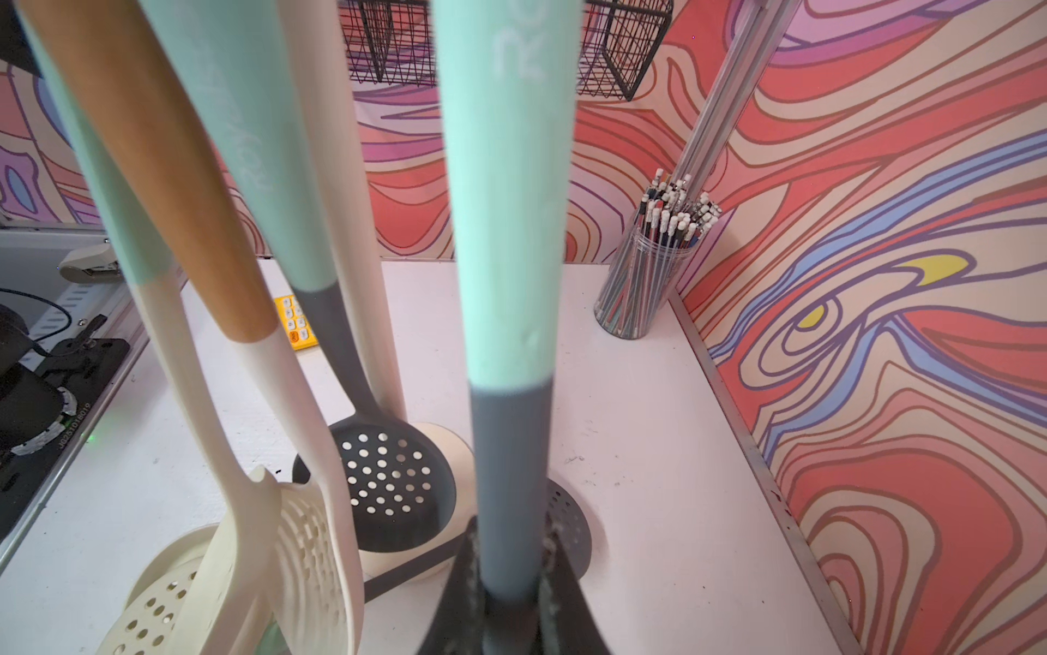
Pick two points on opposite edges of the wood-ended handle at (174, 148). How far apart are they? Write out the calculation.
Physical span ≈ 1.9 cm
Opposite edges: (126, 179), (204, 130)
Span in pixels = √((204 - 126)² + (179 - 130)²) = 92 px
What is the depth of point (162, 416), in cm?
39.0
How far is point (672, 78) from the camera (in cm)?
47.9
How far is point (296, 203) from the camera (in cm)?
9.2
